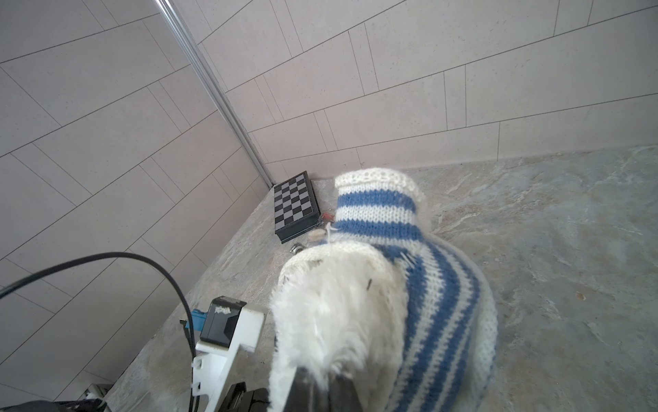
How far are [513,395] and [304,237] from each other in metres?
0.448

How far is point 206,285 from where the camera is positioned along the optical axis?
631 mm

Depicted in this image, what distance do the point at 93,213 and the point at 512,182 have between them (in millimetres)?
918

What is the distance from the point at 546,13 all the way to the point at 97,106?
90.2 centimetres

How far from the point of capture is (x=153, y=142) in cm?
63.9

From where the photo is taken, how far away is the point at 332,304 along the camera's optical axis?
8.3cm

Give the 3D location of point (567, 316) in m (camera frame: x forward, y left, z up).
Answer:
(0.285, -0.309, -0.107)

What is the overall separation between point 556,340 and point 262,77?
31.12 inches

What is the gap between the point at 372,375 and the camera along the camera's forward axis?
0.255ft

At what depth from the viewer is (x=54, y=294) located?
49.5 centimetres

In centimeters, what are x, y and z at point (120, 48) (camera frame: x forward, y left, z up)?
(58.1, 48.9, 40.6)

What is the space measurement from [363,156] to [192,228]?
1.857 ft

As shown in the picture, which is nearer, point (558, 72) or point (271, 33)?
point (558, 72)

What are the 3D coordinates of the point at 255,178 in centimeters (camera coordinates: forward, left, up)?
(90.8, 24.2, 15.6)

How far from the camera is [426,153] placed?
600mm

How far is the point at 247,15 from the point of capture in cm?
57.9

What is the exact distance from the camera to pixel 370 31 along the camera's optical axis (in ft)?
1.597

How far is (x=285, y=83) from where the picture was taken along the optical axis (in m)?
0.652

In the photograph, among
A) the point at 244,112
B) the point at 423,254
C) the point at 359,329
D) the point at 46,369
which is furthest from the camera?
the point at 244,112

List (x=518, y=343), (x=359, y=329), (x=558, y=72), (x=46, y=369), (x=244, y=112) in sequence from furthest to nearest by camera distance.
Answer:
1. (x=244, y=112)
2. (x=46, y=369)
3. (x=558, y=72)
4. (x=518, y=343)
5. (x=359, y=329)

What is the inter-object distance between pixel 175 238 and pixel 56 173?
27.7cm

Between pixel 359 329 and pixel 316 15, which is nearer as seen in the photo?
pixel 359 329

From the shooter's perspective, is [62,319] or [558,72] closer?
[558,72]
